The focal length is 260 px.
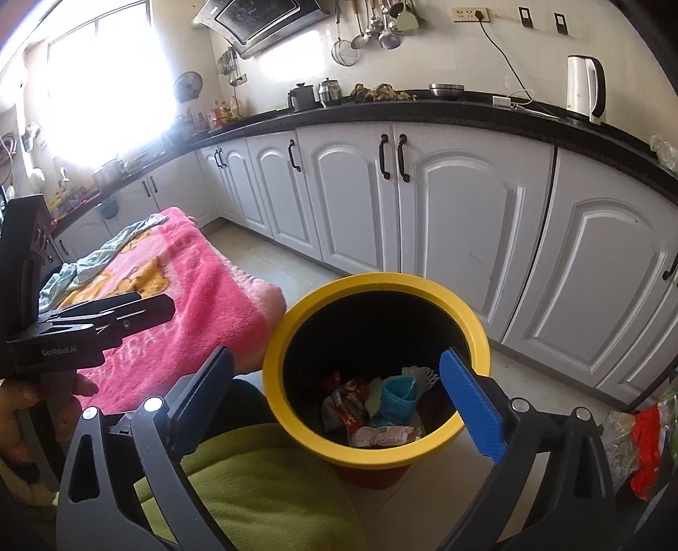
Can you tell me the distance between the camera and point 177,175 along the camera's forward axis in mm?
1516

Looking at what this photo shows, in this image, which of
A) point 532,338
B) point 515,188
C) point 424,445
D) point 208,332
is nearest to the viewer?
point 424,445

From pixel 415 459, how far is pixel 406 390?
0.18 m

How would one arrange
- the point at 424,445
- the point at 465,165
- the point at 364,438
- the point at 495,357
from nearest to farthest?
1. the point at 424,445
2. the point at 364,438
3. the point at 465,165
4. the point at 495,357

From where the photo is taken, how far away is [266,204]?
124.0 centimetres

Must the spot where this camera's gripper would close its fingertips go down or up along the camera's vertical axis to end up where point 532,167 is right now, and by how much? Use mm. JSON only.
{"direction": "up", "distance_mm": 258}

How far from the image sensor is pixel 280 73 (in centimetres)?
131.9

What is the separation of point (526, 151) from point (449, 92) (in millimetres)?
535

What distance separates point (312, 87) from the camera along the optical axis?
1184 millimetres

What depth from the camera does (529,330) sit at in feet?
1.88

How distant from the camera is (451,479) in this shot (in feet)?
1.52

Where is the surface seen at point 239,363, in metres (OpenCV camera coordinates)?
(-0.116, 0.101, 0.280)

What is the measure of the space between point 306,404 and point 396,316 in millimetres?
194

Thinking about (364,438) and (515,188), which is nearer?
(364,438)

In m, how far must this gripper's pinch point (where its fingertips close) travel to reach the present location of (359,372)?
0.35

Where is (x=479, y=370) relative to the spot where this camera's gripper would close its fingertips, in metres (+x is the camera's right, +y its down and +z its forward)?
(0.154, 0.064, 0.112)

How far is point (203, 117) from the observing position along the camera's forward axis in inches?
70.72

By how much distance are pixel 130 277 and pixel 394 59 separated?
4.220 ft

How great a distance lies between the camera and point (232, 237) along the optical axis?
1.74m

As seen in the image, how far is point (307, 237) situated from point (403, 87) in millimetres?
840

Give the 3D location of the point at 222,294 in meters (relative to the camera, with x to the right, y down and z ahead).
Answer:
(-0.155, 0.021, 0.329)

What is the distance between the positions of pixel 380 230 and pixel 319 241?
363mm

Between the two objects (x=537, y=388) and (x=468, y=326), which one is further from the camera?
(x=537, y=388)

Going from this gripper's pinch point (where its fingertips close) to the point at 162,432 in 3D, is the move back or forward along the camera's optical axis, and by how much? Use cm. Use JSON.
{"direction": "back", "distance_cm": 7.0}

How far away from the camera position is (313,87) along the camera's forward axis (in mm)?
1229

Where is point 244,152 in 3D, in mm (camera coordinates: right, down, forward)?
(-453, -619, 1111)
